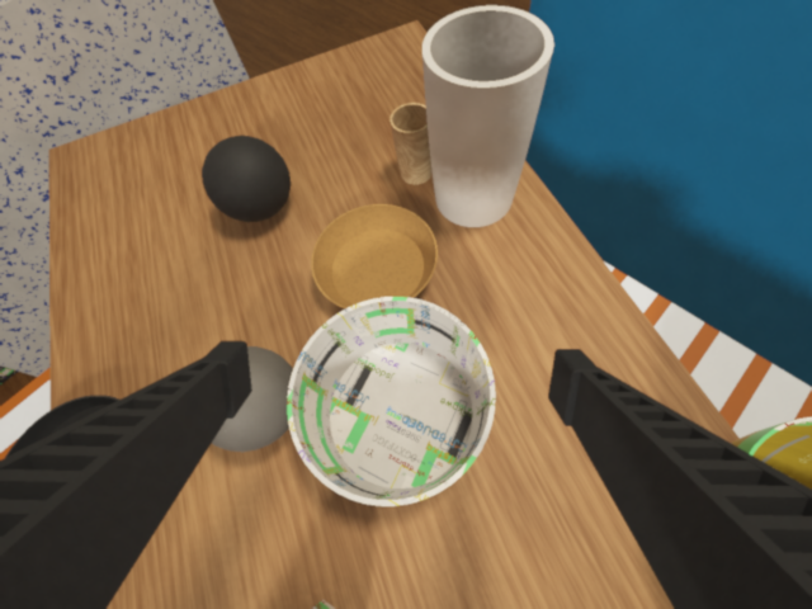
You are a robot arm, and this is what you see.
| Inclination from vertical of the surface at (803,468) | 19 degrees |
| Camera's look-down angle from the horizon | 64 degrees |
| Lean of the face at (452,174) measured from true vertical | 2 degrees |
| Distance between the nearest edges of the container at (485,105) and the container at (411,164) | 6 mm |
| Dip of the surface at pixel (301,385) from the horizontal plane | 85 degrees |
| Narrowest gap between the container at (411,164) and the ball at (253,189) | 93 mm |
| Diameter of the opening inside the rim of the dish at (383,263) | 96 mm |
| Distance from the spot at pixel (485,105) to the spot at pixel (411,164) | 121 mm |
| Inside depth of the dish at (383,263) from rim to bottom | 19 mm |
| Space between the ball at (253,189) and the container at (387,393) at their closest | 136 mm |
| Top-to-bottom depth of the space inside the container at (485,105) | 131 mm |
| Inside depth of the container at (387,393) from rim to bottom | 59 mm |
